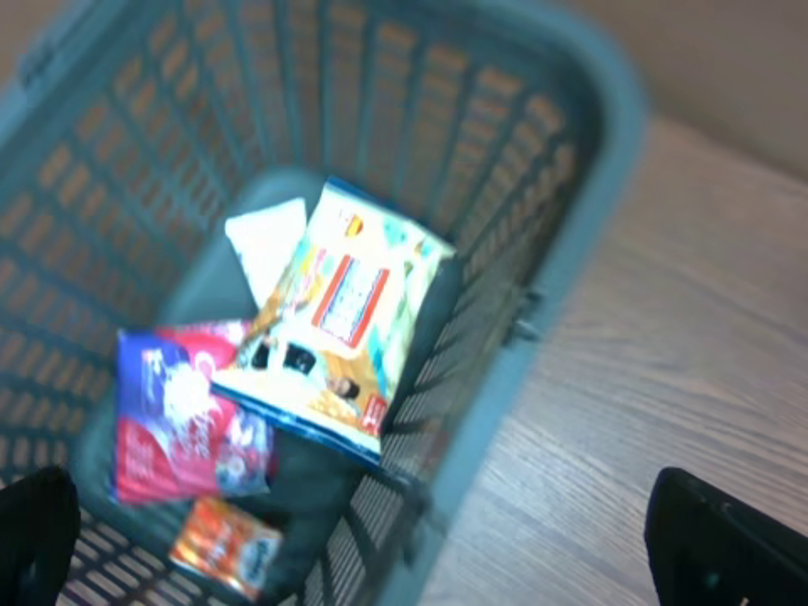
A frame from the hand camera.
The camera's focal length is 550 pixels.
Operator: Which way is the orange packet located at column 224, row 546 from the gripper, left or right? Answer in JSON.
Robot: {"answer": "left"}
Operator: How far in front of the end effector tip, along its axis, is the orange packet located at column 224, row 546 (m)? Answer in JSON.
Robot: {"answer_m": 0.222}
